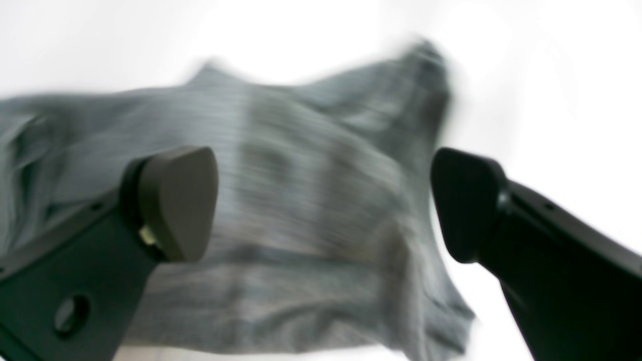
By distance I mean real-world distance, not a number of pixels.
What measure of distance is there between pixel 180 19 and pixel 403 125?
20.3 cm

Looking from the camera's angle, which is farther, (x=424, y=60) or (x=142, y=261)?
(x=424, y=60)

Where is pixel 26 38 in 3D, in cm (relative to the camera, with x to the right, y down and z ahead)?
(-25.9, -12.5, 23.5)

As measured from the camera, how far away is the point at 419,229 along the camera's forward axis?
0.207 metres

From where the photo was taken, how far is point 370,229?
8.27 inches

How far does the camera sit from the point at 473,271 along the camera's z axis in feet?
0.665

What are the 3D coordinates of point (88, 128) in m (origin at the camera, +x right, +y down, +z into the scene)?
(-0.195, -0.044, 0.227)

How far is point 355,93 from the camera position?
0.215m

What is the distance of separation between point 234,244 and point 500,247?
19.0cm

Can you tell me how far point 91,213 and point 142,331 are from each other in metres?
0.216

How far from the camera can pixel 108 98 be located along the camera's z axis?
22.7 centimetres

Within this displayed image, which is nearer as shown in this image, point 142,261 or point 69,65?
point 142,261

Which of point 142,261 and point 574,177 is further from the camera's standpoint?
point 574,177

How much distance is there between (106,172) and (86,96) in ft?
0.223

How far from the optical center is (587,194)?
0.661 ft

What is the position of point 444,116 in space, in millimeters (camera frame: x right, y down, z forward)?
(94, -49, 211)

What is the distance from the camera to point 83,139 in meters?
0.226

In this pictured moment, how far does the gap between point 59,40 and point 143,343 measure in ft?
0.867

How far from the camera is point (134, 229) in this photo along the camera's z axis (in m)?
0.066

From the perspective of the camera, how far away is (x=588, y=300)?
4.8cm

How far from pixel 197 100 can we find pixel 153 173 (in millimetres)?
178
